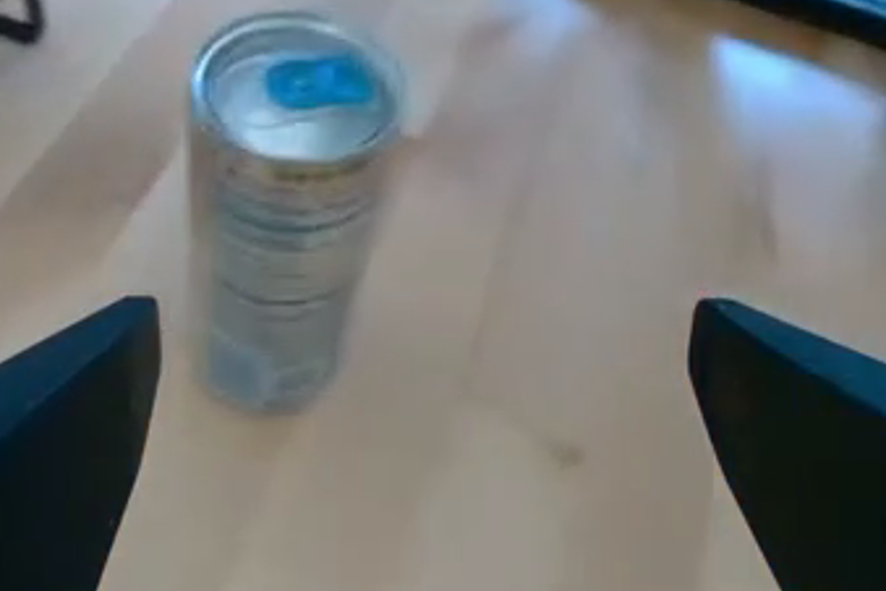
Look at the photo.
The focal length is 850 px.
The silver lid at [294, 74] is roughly five centimetres across.
